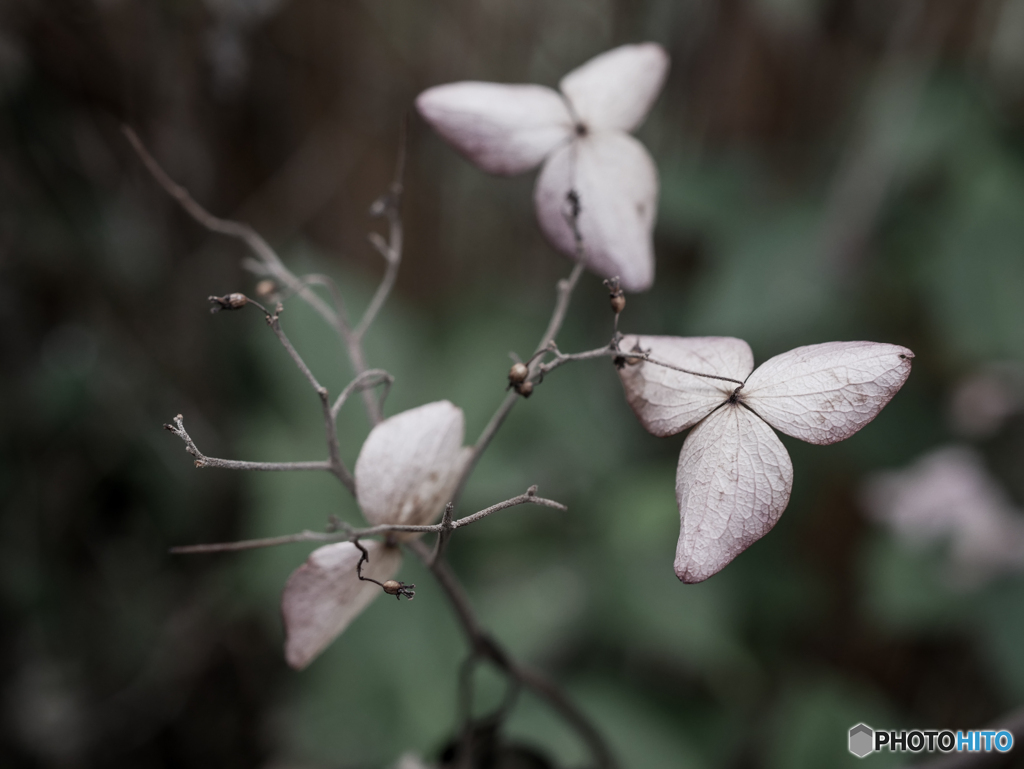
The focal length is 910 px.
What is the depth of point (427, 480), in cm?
9.8
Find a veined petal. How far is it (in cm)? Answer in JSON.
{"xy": [727, 489], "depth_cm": 9.0}
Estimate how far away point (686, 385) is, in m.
0.095
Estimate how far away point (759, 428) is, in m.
0.092
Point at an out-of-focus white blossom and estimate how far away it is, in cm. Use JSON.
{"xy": [571, 152], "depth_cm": 11.8}
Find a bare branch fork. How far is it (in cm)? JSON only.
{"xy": [372, 529], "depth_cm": 9.2}
